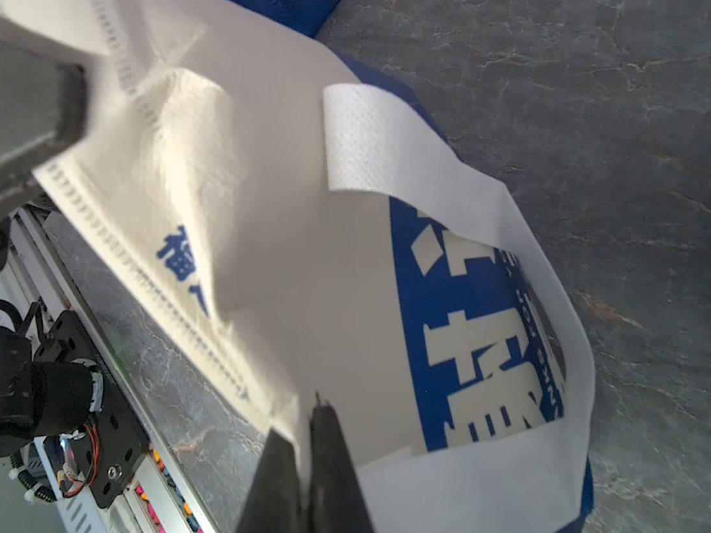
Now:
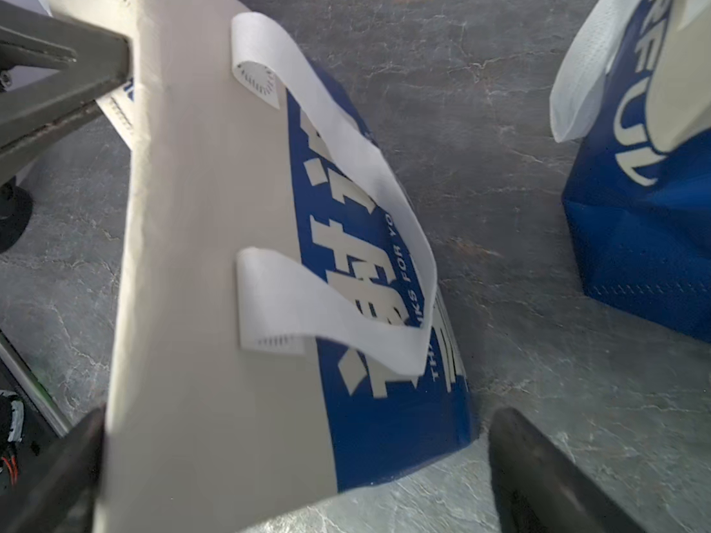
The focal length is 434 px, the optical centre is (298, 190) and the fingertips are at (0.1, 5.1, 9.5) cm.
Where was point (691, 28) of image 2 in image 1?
out of view
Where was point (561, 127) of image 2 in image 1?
out of view
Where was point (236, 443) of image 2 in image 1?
out of view
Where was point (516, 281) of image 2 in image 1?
[660, 365]
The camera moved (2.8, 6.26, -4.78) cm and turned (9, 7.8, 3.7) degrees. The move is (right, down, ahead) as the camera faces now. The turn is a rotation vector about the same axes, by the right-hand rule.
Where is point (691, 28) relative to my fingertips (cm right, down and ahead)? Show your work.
Match in image 1: out of view, so can't triangulate
Estimated depth ≈ 14.1 cm
Right of the camera ≈ 12.8 cm
Down from the camera ≈ -4.9 cm
From the fingertips = (right, down, depth) - fingertips = (12.8, -4.9, 14.1) - (0.1, 5.1, 9.5) = (12.7, -10.0, 4.6) cm
Would closing now pinch that exact spot? no
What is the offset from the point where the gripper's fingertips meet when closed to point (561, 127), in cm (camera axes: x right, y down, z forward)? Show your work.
Match in image 1: out of view, so can't triangulate
Estimated depth ≈ 23.1 cm
Right of the camera ≈ 14.0 cm
Down from the camera ≈ -3.1 cm
From the fingertips = (right, down, depth) - fingertips = (14.0, -3.1, 23.1) - (0.1, 5.1, 9.5) = (13.9, -8.2, 13.6) cm
Would closing now pinch that exact spot? no
